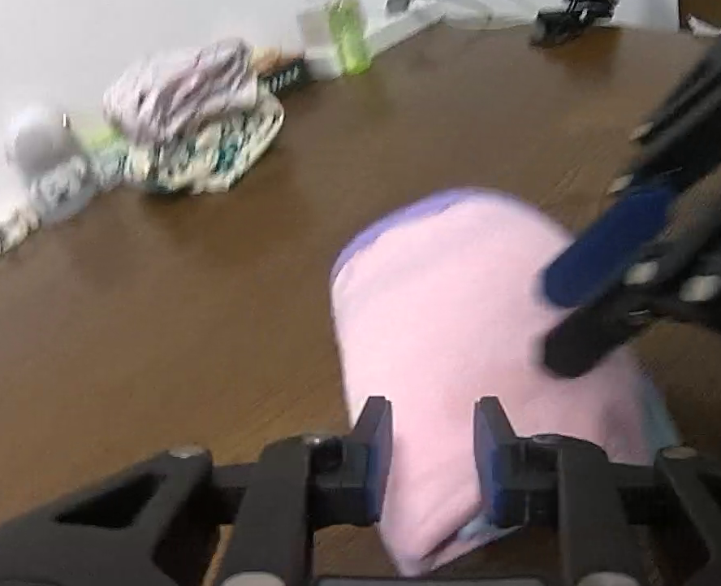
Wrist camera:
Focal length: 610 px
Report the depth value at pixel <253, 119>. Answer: Approx. 0.573 meters
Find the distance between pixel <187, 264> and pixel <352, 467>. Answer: Approx. 0.361 meters
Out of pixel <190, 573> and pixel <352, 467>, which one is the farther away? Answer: Pixel <352, 467>
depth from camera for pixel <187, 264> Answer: Approx. 0.443 meters
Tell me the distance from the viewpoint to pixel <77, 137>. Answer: Approx. 0.680 meters
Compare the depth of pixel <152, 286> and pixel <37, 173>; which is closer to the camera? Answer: Pixel <152, 286>
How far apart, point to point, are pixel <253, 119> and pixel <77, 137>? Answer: Approx. 0.273 meters
